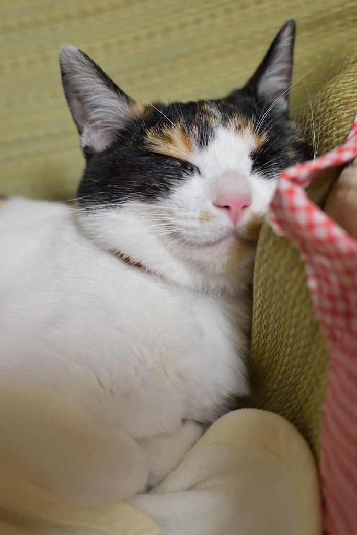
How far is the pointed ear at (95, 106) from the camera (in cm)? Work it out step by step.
Opposite edges: (61, 47), (135, 117)
Physical span ≈ 5.3 cm
Span in the image = √((135 - 61)² + (117 - 47)²) = 102 px
Focal length ≈ 770 px
Distance = focal length × physical span / span in the image = 770 × 5.3 / 102 = 40.0 cm
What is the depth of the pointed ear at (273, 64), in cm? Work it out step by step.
Opposite edges: (294, 21), (245, 95)
Physical span ≈ 4.8 cm
Span in the image = √((294 - 245)² + (95 - 21)²) = 89 px
Distance = focal length × physical span / span in the image = 770 × 4.8 / 89 = 41.5 cm
